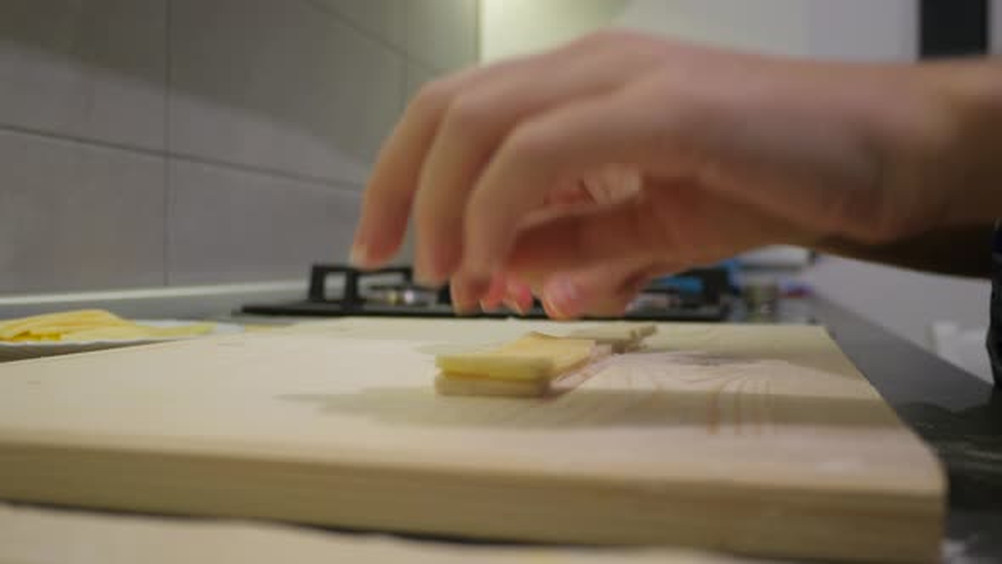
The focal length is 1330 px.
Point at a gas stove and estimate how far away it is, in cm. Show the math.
Location: (435, 303)
Endpoints: (245, 306), (731, 299)
Size in pixels = √((731 − 245)² + (306 − 299)²) = 486 px
Actual size ≈ 50.0 cm
Depth = focal length × actual size / size in pixels = 1330 × 50.0 / 486 = 136.8 cm
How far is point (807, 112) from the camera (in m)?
0.601
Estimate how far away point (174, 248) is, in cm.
130.8
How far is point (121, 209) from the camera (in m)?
1.219
